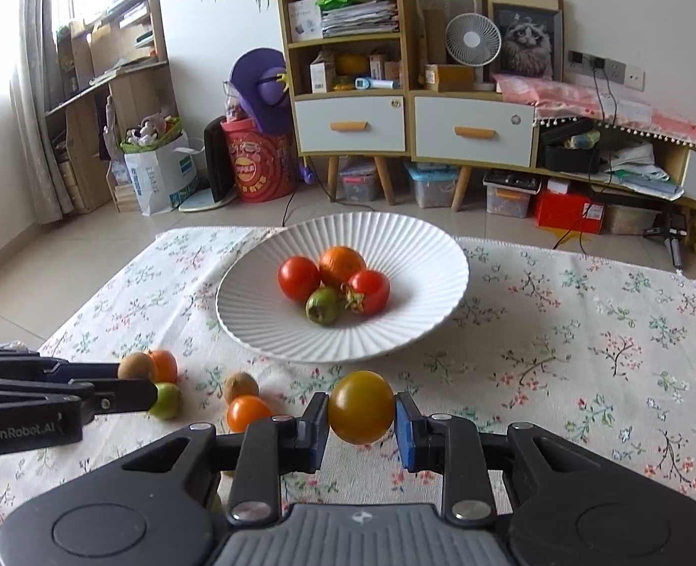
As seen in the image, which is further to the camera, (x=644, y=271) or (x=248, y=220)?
(x=248, y=220)

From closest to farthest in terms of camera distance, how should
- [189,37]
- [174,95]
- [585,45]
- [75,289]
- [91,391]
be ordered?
[91,391]
[585,45]
[75,289]
[189,37]
[174,95]

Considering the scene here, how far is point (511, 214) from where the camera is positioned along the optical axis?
115.4 cm

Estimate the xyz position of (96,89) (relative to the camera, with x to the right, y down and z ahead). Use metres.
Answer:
(-1.240, -0.986, 1.346)

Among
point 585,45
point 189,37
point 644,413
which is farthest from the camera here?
point 189,37

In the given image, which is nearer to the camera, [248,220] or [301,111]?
[301,111]

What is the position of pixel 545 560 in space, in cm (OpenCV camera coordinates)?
(2.8, 3.9, 3.7)

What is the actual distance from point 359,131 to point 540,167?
0.580m

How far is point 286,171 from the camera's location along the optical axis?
4.704 feet

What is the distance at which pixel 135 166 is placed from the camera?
140.1cm

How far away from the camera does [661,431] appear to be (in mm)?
181

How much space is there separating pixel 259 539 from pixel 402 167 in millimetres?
1306

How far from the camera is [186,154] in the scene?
1.516 meters

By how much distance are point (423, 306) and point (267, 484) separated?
0.229 meters

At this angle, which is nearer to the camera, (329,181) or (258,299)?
(258,299)

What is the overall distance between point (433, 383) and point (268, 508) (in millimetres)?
217

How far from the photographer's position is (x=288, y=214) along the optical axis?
130.6 cm

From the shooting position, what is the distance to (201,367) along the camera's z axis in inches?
11.62

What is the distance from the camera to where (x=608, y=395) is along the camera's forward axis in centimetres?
22.0

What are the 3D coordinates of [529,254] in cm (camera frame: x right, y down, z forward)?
(19.8, -3.4, 37.5)

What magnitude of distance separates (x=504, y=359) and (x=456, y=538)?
24.6 centimetres

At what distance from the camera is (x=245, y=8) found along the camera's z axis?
116.9 centimetres

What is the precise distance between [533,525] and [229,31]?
5.658ft
